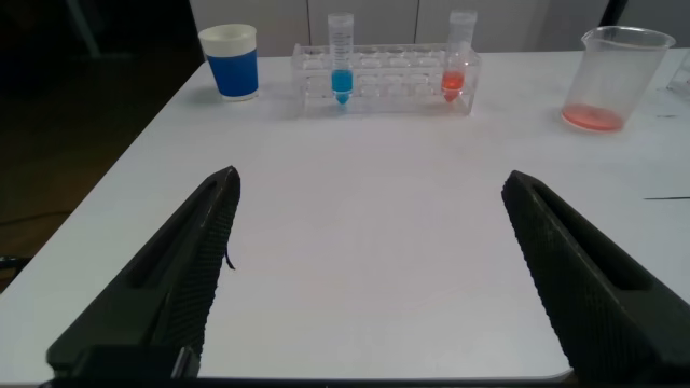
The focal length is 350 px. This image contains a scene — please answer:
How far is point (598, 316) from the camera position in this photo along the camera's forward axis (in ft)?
0.244

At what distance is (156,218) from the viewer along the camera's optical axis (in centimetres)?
32.8

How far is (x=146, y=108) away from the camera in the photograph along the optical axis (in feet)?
7.301

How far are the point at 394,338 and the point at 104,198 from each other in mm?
314

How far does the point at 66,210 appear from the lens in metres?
1.506

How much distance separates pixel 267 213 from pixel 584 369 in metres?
0.281

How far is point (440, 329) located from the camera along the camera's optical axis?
0.239 metres

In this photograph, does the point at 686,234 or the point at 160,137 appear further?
the point at 160,137

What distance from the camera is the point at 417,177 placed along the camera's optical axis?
1.205ft

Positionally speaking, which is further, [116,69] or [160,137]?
[116,69]

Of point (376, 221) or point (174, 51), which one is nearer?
point (376, 221)

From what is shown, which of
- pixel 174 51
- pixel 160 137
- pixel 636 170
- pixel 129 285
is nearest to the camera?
pixel 129 285

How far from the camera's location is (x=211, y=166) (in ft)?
1.280

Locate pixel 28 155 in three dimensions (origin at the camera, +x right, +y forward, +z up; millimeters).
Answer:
(-1660, 1846, 198)

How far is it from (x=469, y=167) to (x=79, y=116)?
2.547m

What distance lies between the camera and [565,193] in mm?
343

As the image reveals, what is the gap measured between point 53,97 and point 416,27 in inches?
98.14

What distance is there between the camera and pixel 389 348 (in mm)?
230

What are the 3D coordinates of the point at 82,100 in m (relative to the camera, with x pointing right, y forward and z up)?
(-1.729, 2.328, 0.620)

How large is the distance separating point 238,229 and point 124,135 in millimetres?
2043

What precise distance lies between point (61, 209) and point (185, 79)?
1.378 meters

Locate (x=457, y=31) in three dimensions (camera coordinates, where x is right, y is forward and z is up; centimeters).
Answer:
(14.4, 42.0, 19.5)

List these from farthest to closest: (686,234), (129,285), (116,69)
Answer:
(116,69) → (686,234) → (129,285)
